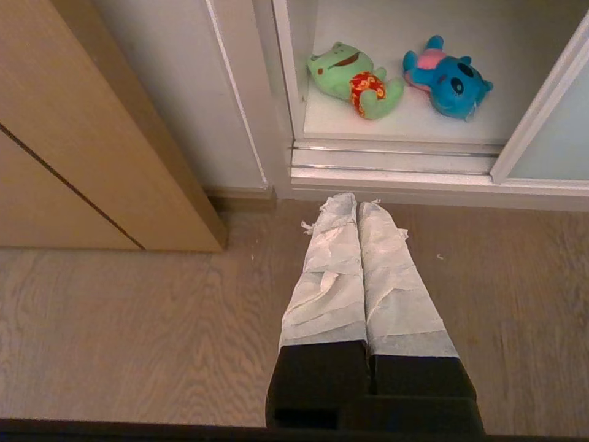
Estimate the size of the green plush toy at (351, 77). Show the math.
Actual size ≈ 18.1 cm
Edges: (316, 55), (395, 105)
Apparent size = sqrt((395 - 316)^2 + (105 - 55)^2) = 93 px
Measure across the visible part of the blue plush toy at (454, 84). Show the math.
Actual size ≈ 15.1 cm
Edges: (422, 52), (476, 106)
Apparent size = sqrt((476 - 422)^2 + (106 - 52)^2) = 76 px
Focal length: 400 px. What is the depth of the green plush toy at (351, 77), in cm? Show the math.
Distance = focal length * actual size / apparent size = 400 * 18.1 / 93 = 77.8 cm
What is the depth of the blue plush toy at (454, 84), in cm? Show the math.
Distance = focal length * actual size / apparent size = 400 * 15.1 / 76 = 79.5 cm
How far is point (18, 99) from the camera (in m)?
0.403
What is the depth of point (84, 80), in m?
0.372
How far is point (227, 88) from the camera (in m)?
0.533
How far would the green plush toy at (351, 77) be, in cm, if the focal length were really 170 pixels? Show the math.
Distance = focal length * actual size / apparent size = 170 * 18.1 / 93 = 33.1 cm
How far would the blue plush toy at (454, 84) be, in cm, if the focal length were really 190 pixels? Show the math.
Distance = focal length * actual size / apparent size = 190 * 15.1 / 76 = 37.8 cm
